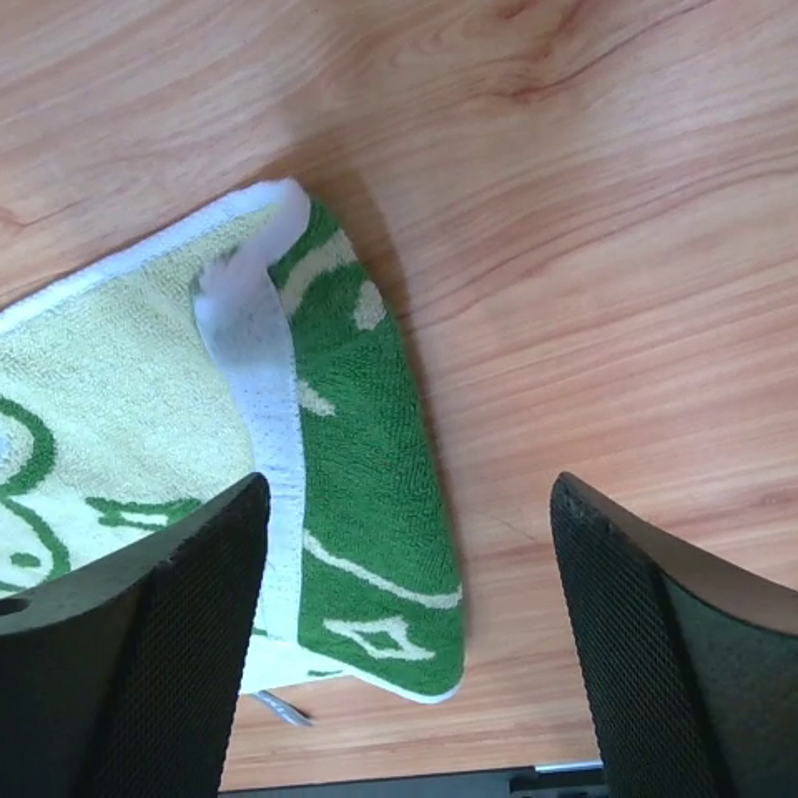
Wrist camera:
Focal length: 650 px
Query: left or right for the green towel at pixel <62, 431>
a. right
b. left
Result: b
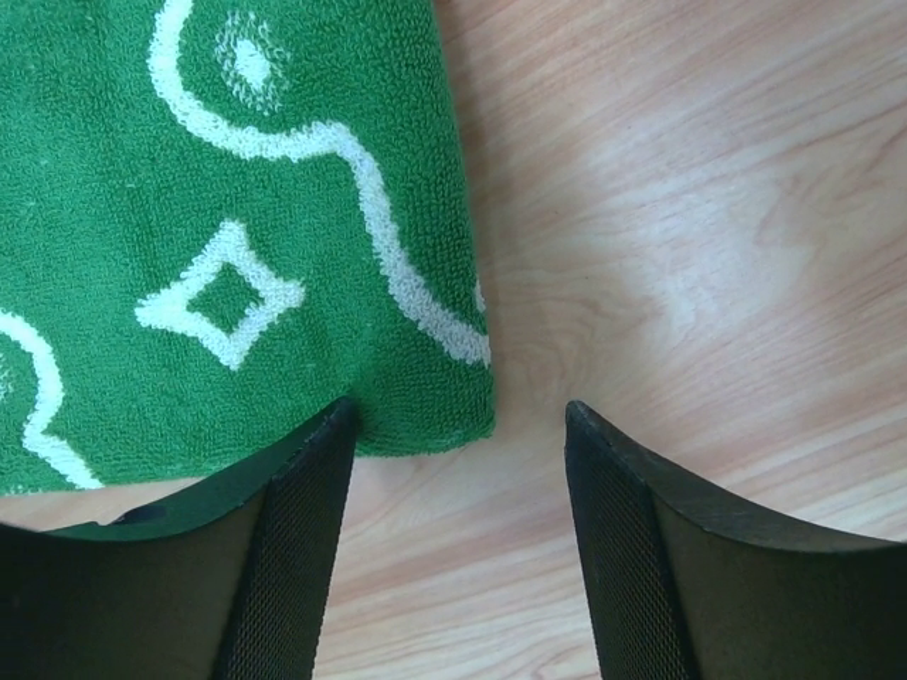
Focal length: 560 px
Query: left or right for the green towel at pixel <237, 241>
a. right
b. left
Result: b
